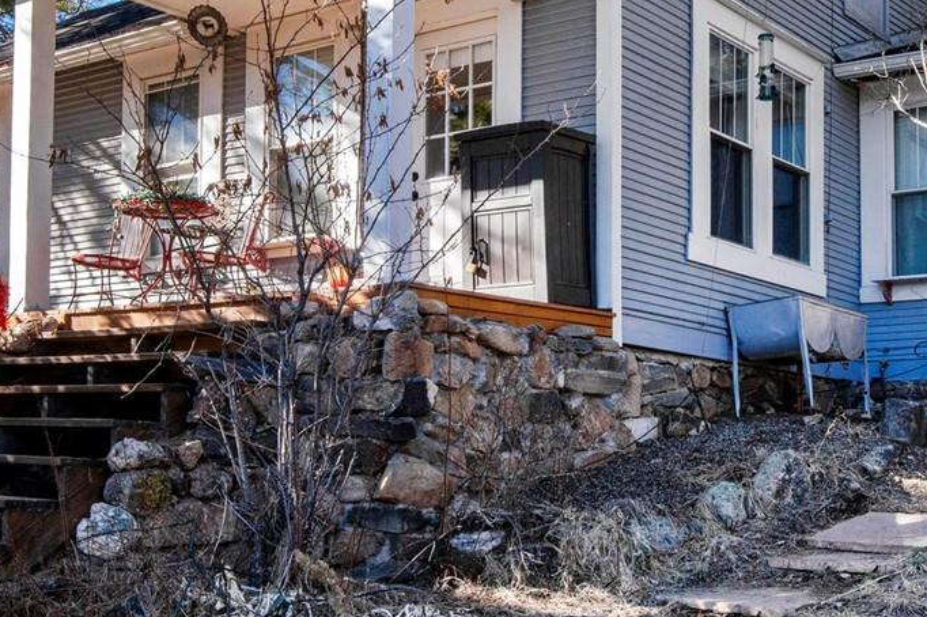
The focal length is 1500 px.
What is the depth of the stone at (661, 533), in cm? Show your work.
Edges: (627, 519), (683, 543)
Real size ≈ 25.4 cm
Size in the image = √((683 - 627)² + (543 - 519)²) = 61 px
Depth = focal length × real size / size in the image = 1500 × 25.4 / 61 = 624.6 cm
